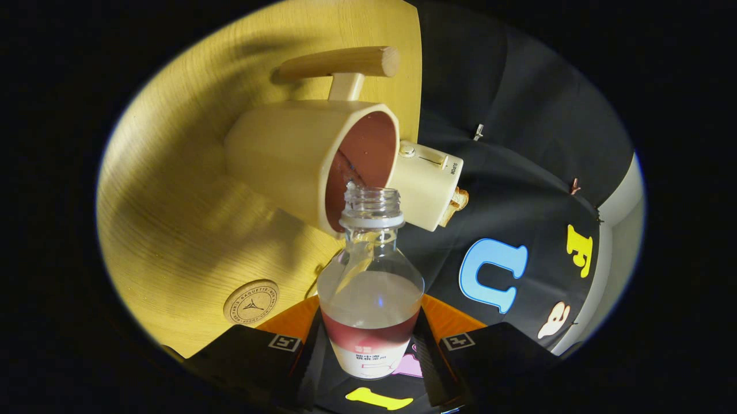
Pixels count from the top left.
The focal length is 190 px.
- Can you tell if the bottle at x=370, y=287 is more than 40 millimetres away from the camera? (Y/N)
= Y.
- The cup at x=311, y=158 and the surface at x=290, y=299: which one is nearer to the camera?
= cup at x=311, y=158
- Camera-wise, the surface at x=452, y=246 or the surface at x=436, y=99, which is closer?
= surface at x=452, y=246
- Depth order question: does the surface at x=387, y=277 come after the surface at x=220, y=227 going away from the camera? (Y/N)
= N.
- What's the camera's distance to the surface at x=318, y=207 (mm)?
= 72
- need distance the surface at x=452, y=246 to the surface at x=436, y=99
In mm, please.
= 843
